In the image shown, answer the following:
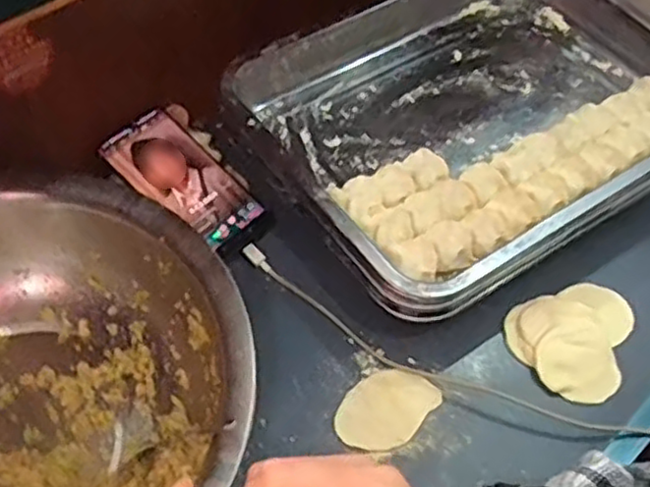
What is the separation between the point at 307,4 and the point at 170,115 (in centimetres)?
21.6

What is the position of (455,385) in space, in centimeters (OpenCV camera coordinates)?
(9.6, 10.6, 51.3)

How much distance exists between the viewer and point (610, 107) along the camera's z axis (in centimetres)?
63.7

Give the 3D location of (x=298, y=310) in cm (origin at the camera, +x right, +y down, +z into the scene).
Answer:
(-2.2, 5.5, 55.4)

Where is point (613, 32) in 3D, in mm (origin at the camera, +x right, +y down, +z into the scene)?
(277, -202, 701)

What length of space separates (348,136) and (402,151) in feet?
0.164

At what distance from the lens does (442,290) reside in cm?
49.0

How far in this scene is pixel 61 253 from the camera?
1.739 feet

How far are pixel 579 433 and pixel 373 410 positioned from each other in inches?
5.68

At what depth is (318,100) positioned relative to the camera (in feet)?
2.160

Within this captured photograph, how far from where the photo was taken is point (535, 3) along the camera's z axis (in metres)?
0.742

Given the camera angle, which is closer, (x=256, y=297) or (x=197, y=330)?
(x=197, y=330)

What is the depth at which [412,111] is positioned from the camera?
2.165ft

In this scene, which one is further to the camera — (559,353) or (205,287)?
(559,353)

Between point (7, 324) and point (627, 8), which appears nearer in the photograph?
point (7, 324)

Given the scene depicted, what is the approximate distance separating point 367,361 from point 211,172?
0.216 meters

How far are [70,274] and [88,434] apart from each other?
12.9cm

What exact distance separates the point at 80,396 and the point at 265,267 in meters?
0.178

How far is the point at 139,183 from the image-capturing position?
1.952 ft

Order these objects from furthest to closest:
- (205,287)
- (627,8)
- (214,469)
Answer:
(627,8)
(205,287)
(214,469)

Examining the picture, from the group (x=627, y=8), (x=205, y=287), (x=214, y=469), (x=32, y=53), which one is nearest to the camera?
(x=214, y=469)

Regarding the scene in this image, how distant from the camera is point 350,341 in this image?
53.9 centimetres

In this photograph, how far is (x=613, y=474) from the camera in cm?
35.3
